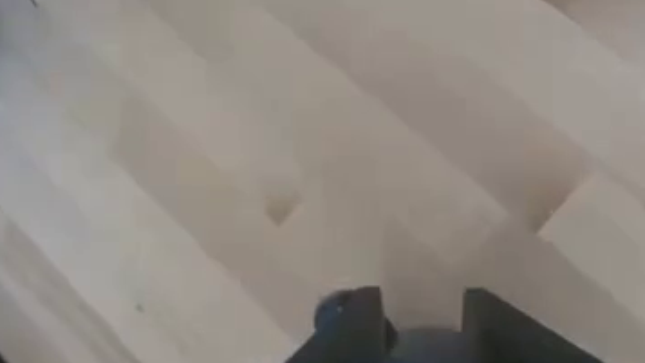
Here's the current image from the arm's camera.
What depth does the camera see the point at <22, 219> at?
457 mm
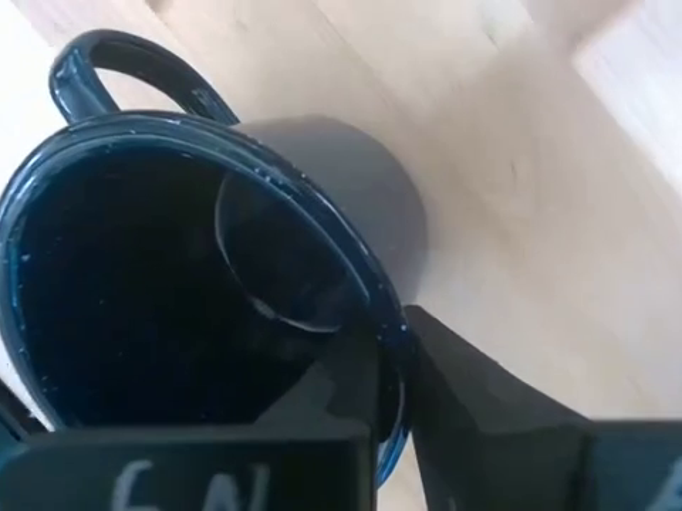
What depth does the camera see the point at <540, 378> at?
169 mm
